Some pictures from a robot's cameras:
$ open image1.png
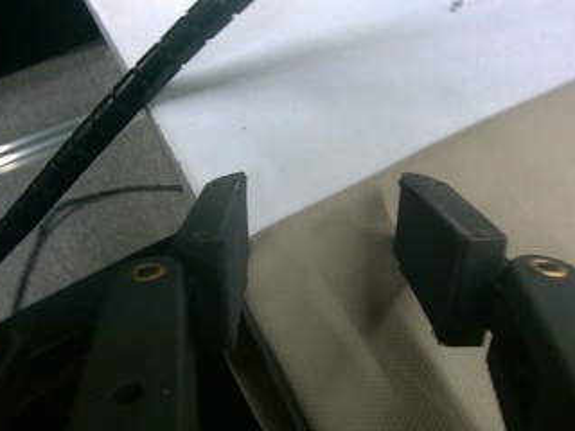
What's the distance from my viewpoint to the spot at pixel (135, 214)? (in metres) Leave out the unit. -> 0.892
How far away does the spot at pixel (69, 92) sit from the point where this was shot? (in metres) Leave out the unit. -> 1.036
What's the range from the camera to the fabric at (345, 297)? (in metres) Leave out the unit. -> 0.108
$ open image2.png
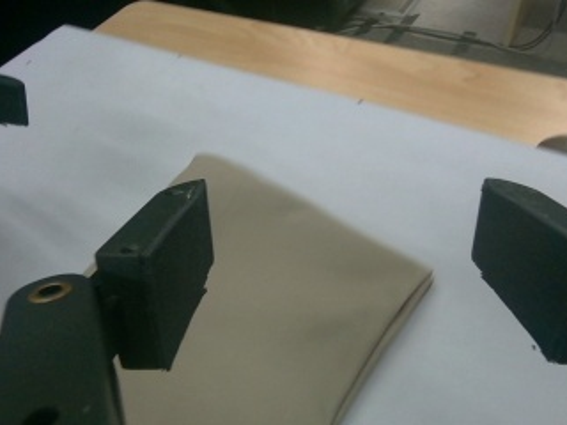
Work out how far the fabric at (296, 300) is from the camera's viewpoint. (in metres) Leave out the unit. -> 0.214
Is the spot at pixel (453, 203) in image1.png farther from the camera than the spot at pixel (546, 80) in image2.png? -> no
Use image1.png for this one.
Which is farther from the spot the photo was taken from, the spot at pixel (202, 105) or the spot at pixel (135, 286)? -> spot at pixel (202, 105)
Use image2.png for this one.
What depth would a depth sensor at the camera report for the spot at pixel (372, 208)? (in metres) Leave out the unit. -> 0.239
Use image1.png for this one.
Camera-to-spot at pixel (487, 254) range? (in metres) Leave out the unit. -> 0.074
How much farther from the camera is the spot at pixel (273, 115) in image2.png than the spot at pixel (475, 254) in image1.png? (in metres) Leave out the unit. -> 0.236
